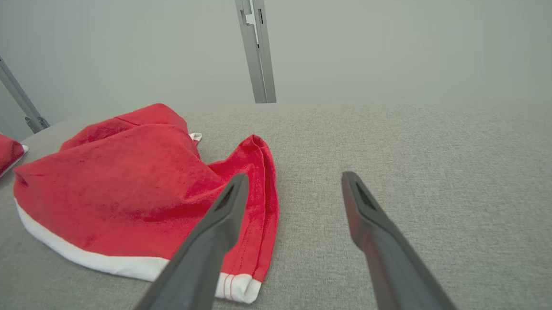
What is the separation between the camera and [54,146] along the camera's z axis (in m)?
0.40

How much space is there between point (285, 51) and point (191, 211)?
0.59m

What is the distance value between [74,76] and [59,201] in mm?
906

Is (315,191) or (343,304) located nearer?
(343,304)

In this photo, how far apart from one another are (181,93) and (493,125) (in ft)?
2.71

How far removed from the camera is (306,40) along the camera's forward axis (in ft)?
2.14

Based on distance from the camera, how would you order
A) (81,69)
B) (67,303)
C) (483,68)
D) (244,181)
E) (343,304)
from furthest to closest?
(81,69)
(483,68)
(67,303)
(343,304)
(244,181)

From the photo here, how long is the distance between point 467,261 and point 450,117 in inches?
9.44

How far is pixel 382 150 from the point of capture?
0.896 feet

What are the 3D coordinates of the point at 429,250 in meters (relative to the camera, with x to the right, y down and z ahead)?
(0.118, 0.074, 0.173)

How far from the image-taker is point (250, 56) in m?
0.71

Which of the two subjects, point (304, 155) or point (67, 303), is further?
point (304, 155)

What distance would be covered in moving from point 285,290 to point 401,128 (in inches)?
9.98

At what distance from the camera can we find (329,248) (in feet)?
0.60

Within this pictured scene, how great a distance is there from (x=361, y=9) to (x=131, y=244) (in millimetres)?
675

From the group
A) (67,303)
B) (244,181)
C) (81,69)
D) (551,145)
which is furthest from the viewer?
(81,69)

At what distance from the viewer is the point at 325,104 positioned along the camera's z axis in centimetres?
41.8

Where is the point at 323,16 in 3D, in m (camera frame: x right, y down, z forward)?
(0.125, -0.357, 0.610)

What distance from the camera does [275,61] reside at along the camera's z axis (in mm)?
702

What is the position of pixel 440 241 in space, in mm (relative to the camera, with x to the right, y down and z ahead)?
(130, 68, 176)

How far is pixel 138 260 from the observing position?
0.624 ft

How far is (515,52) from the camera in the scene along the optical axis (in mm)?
564
